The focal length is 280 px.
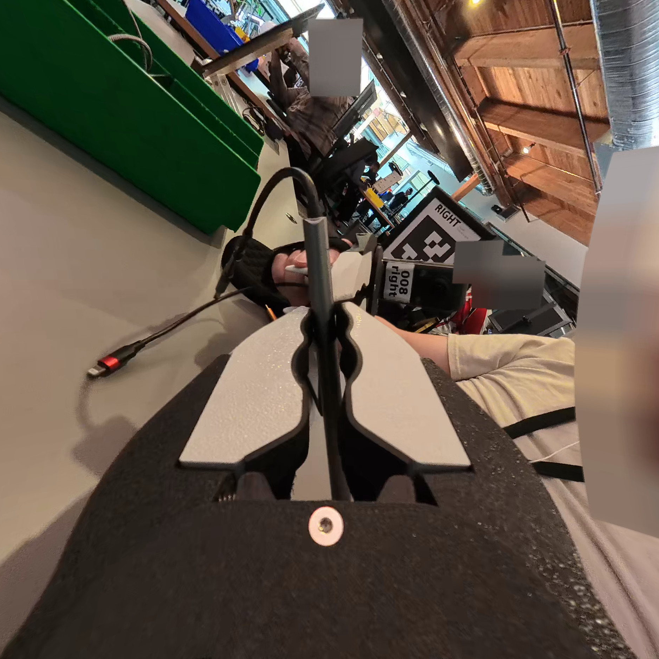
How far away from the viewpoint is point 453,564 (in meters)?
0.045

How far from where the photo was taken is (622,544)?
0.255 m

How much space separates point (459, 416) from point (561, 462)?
1.127 ft

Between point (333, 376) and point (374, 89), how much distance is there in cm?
199.9

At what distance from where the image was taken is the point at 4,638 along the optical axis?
9.8 cm

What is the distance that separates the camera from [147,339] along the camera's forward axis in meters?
0.194

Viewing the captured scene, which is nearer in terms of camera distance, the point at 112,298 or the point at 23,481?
the point at 23,481

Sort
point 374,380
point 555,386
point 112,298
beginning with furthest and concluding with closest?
point 555,386, point 112,298, point 374,380

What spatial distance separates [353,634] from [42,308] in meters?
0.223

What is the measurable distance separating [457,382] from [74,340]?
473 millimetres

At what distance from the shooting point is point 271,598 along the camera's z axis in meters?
0.042

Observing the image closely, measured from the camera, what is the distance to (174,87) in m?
0.396

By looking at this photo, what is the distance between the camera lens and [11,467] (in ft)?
0.400

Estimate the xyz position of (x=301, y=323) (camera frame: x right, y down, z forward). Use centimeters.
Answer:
(-1.1, -0.2, 11.2)

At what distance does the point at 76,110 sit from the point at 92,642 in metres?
0.381

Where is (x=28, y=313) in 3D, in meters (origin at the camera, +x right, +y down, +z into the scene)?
(-0.171, -0.008, 0.161)

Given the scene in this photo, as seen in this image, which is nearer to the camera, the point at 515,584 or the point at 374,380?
the point at 515,584

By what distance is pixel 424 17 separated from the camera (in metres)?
4.421

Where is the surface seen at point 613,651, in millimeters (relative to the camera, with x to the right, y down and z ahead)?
(40, 46, 40)

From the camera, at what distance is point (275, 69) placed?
6.351 feet

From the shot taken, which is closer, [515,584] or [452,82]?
[515,584]

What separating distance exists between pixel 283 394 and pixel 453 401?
4.8 centimetres

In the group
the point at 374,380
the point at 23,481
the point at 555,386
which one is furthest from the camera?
the point at 555,386
